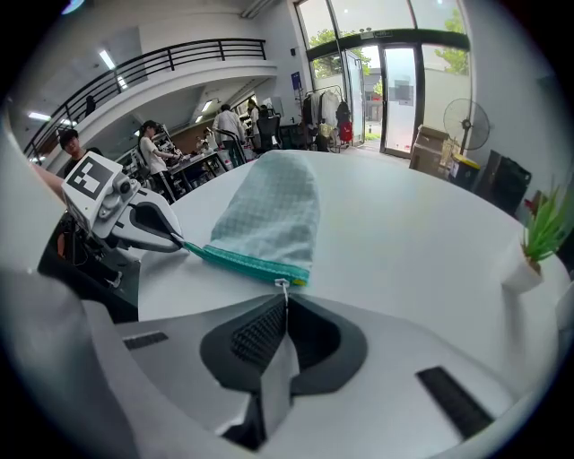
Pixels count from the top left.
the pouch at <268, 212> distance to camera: 0.5 ft
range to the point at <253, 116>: 8.5 ft
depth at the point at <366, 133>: 8.8 ft
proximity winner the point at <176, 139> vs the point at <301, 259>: The point at <301, 259>
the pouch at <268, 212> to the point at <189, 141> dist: 20.8 ft
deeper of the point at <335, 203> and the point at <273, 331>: The point at <335, 203>
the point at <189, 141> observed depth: 13.3 ft
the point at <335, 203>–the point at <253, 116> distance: 11.8 ft
